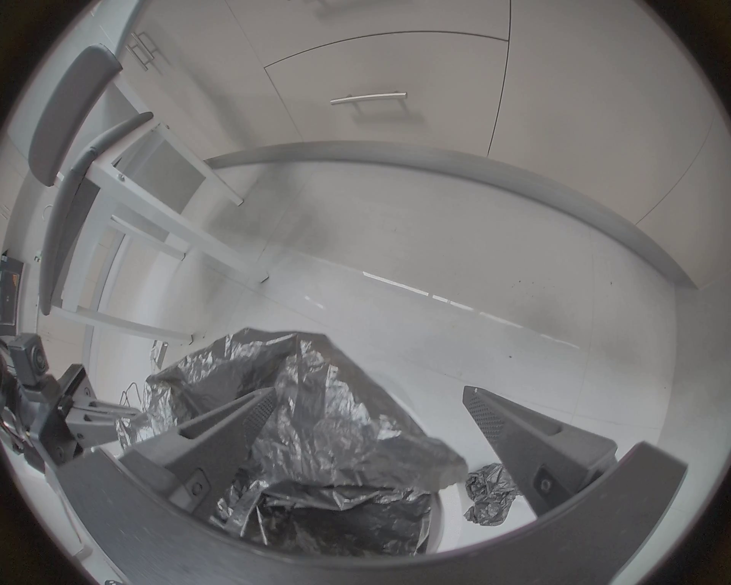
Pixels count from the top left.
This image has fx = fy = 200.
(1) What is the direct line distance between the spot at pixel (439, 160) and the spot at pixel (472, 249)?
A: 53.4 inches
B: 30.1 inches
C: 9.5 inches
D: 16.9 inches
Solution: C
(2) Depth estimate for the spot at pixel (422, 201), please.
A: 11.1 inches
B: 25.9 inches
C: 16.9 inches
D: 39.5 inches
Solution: C
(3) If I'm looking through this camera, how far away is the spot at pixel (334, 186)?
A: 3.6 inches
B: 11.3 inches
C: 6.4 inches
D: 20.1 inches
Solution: D
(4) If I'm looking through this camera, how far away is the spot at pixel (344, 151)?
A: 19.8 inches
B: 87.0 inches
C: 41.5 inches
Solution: A
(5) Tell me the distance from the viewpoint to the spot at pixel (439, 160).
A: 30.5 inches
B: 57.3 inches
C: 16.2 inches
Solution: C
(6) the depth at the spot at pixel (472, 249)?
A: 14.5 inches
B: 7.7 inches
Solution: A
